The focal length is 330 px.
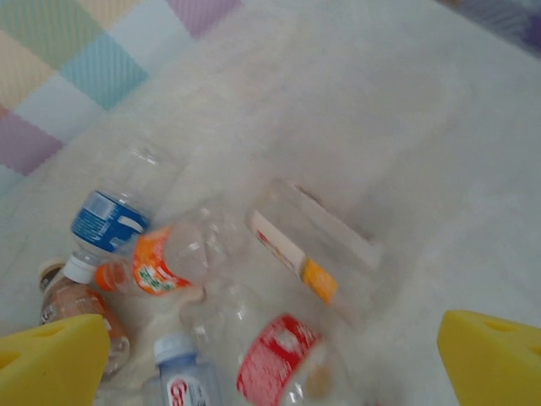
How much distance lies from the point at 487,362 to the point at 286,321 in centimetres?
16.0

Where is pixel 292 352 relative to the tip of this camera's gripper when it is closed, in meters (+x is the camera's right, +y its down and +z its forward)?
(0.015, 0.056, 0.110)

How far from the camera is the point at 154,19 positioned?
44.9 cm

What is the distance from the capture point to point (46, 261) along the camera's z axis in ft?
1.27

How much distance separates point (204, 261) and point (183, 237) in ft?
0.10

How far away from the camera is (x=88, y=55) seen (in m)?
0.45

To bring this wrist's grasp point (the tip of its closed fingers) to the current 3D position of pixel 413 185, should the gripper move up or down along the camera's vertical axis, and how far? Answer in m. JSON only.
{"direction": "up", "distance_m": 0.050}

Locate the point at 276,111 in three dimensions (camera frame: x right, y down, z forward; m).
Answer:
(0.011, -0.101, 0.361)

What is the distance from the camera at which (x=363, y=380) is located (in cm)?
22.9

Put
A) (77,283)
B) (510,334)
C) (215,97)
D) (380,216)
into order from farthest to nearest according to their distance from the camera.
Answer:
(215,97) > (77,283) > (380,216) > (510,334)

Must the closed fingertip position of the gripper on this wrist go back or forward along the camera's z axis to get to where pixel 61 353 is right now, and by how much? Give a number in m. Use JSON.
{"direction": "back", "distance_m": 0.018}

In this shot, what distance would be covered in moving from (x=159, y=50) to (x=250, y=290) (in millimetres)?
383

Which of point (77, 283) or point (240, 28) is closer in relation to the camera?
point (77, 283)

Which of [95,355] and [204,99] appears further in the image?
[204,99]

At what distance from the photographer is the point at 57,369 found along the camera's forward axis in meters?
0.07

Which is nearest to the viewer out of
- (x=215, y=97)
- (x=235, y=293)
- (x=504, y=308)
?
(x=504, y=308)

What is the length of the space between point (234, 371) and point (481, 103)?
30.0 centimetres

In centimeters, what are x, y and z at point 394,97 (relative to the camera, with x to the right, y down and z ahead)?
(12.0, -10.0, 31.0)

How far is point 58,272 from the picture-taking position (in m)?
0.35

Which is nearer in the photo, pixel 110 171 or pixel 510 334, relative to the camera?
pixel 510 334

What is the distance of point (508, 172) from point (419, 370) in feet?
0.52

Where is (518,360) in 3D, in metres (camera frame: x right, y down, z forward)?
(0.049, 0.030, 0.064)

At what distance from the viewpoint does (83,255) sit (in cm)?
33.0

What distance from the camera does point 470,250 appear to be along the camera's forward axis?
23.5 centimetres

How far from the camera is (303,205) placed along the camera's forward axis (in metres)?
0.28

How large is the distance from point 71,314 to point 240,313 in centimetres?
15.1

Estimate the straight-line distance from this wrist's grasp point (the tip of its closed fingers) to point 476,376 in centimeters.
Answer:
5.1
